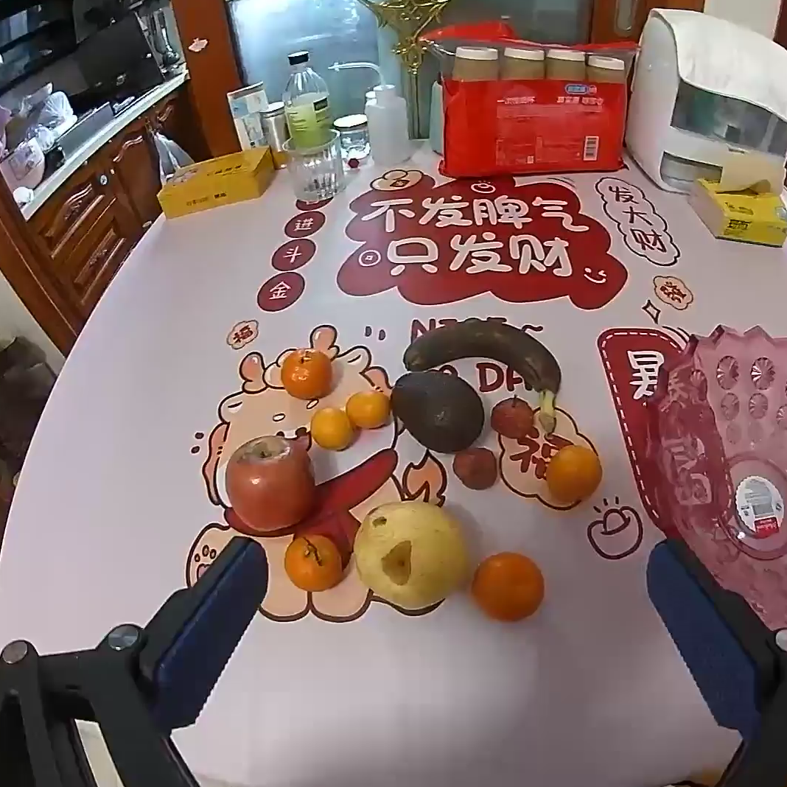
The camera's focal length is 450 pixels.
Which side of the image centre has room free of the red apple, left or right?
Right
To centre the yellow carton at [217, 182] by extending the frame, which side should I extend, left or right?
Left
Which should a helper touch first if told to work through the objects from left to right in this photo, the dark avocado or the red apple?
The red apple
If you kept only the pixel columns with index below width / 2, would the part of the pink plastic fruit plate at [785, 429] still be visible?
No
